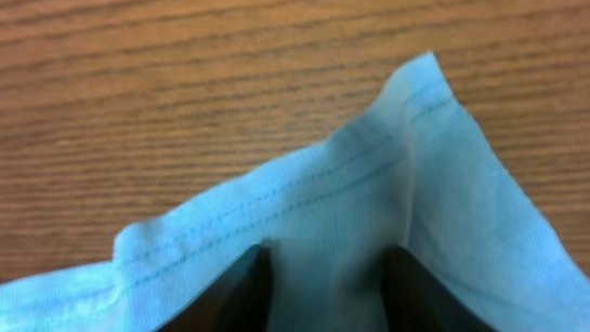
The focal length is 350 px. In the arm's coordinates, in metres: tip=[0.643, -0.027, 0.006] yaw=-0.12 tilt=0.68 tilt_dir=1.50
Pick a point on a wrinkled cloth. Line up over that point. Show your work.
Wrinkled cloth: pixel (405, 182)
Going straight down, the gripper lands at: (326, 262)
Error right in the image: about 0.024 m
Error up in the image: about 0.023 m
Image right, in the arm's axes = (cos(yaw), sin(yaw)) = (cos(-0.12), sin(-0.12)) = (0.993, -0.120)
Image up, in the arm's axes = (-sin(yaw), cos(yaw)) = (0.120, 0.993)
Move = error right * image right + error up * image up = 0.024 * (0.993, -0.120) + 0.023 * (0.120, 0.993) = (0.027, 0.020) m
Target = tip + move = (0.643, -0.027) + (0.027, 0.020) = (0.670, -0.007) m
Distance to move = sqrt(0.027^2 + 0.020^2) = 0.034 m
Lined up before the move (within 0.02 m)? 0.034 >= 0.02, so no
